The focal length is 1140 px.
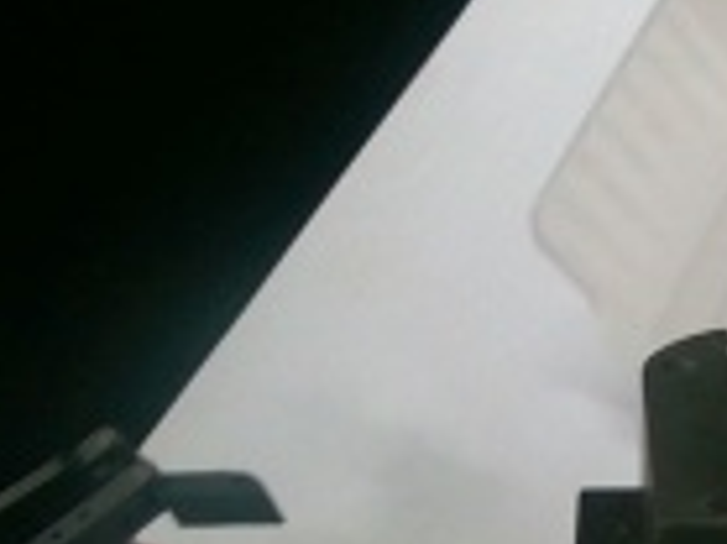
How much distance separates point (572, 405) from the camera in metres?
0.425

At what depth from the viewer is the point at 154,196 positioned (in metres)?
1.040

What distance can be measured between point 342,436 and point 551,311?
114 mm

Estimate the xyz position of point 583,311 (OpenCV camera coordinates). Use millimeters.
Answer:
(88, 15, 453)

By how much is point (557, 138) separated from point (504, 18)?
129 millimetres

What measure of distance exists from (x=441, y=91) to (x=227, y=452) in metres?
0.226

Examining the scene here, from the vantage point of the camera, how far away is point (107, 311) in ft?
3.326

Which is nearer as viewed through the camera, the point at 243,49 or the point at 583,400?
the point at 583,400

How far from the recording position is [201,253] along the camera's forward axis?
1068 millimetres

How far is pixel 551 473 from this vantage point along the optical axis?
0.412m

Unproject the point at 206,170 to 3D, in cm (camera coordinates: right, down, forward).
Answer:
(-13.0, -8.8, 107.0)

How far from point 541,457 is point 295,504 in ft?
0.444

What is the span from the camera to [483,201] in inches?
21.65

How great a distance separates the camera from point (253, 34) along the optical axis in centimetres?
109.7

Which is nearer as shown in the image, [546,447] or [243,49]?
[546,447]

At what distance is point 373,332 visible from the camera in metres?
0.550

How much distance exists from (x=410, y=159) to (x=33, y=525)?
287 mm

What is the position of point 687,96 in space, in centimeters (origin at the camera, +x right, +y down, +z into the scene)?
(10.8, -5.9, 37.3)

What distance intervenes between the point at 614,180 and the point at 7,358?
704 millimetres

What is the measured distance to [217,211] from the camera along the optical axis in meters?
1.078
